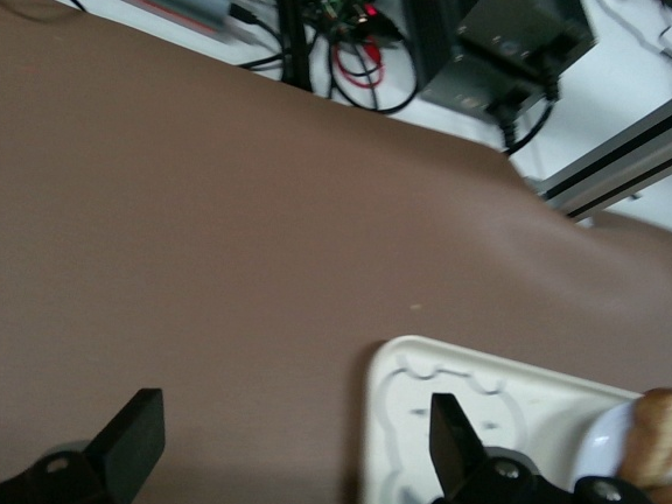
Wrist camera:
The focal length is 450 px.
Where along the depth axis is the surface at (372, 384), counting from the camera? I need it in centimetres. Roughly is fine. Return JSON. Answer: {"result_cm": 28}
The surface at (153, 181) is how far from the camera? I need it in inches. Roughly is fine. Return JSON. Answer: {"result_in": 11}
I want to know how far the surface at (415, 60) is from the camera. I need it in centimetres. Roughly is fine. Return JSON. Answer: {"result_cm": 45}
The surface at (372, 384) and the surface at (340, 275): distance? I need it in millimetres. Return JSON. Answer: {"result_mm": 73}
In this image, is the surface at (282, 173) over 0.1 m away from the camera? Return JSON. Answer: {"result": true}
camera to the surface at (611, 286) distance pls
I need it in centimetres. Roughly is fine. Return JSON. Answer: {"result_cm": 44}
